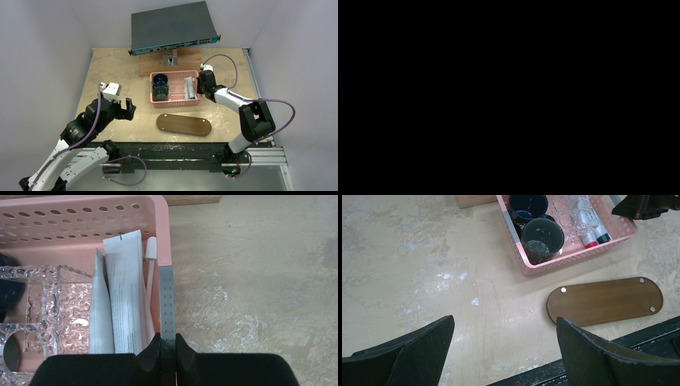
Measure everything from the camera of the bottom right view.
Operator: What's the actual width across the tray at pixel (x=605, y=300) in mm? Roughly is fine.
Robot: 100 mm
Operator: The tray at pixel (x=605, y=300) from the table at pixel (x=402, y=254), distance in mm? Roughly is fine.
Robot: 500 mm
